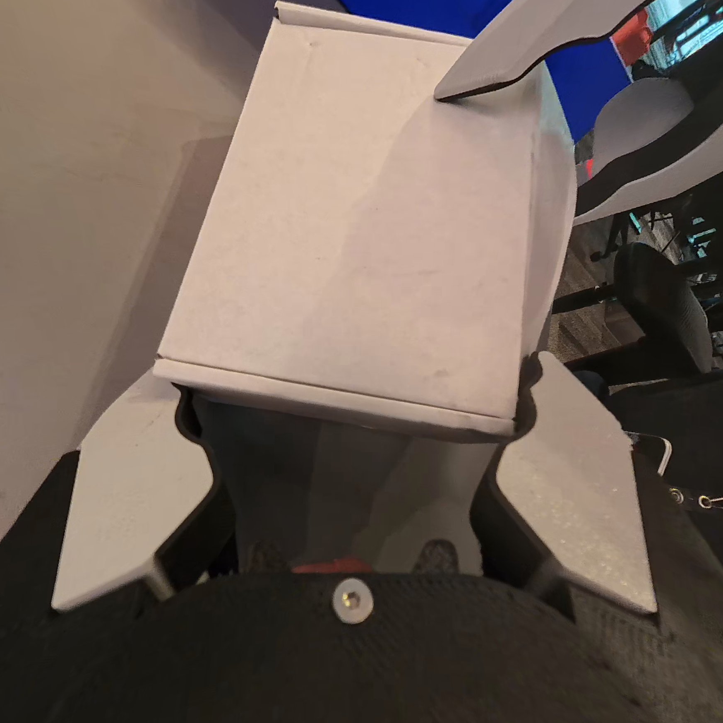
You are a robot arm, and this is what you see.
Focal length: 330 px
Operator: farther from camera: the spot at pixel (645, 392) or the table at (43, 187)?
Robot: the spot at pixel (645, 392)
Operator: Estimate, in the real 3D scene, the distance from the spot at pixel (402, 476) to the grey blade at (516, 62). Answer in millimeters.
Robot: 182 millimeters
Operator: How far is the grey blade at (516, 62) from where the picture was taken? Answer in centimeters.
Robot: 10.9 centimeters
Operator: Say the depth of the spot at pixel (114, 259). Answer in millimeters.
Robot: 128 millimeters
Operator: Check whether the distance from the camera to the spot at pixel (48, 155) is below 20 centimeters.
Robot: yes
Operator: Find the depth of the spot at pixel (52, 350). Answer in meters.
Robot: 0.112 meters
